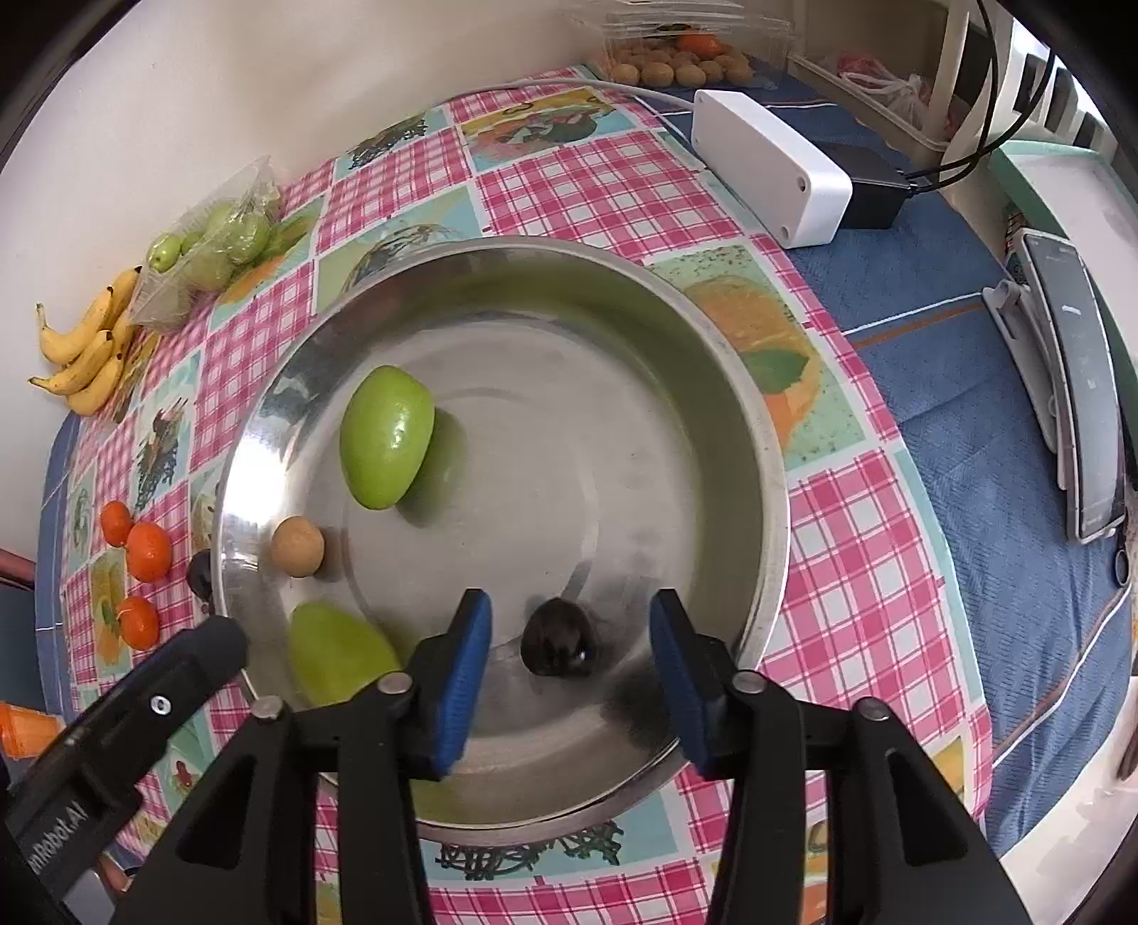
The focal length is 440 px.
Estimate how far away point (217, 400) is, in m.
0.227
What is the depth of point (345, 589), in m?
0.170
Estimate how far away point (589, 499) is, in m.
0.162
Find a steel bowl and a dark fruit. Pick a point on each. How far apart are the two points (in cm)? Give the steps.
Steel bowl: pixel (740, 442), depth ~ 12.8 cm
Dark fruit: pixel (559, 635), depth ~ 12.6 cm
Offset in the image plane ~ 8.1 cm
Depth offset = 12.8 - 12.6 = 0.2 cm
Distance = sqrt(offset in the image plane**2 + depth offset**2) = sqrt(8.1**2 + 0.2**2) = 8.1 cm
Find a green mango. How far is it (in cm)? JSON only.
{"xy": [386, 445], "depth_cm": 14.9}
